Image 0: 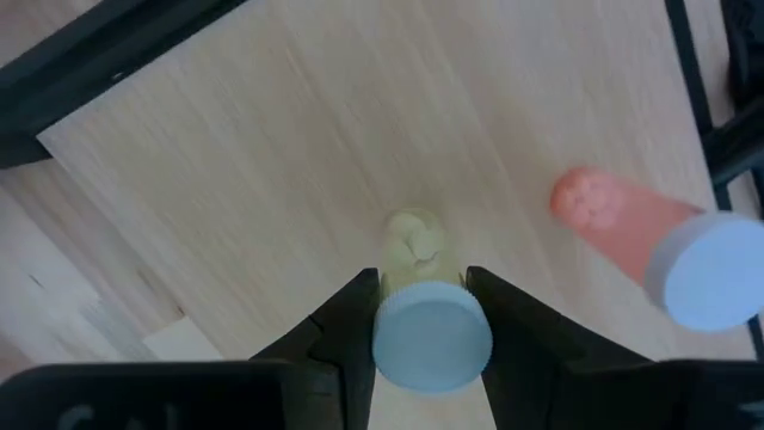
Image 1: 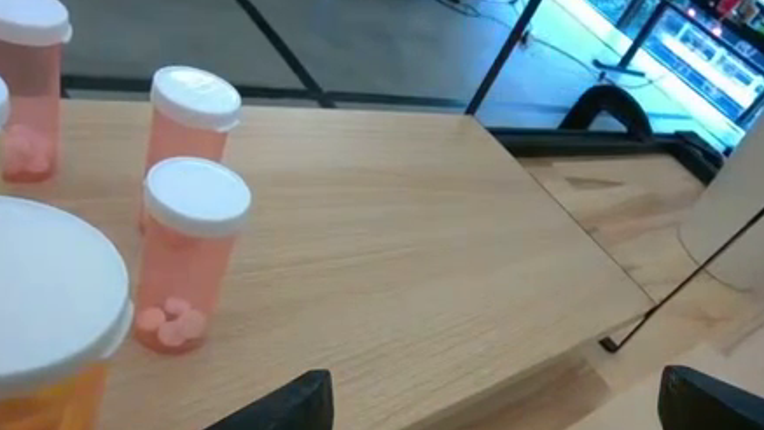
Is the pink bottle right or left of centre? Left.
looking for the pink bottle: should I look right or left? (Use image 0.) Right.
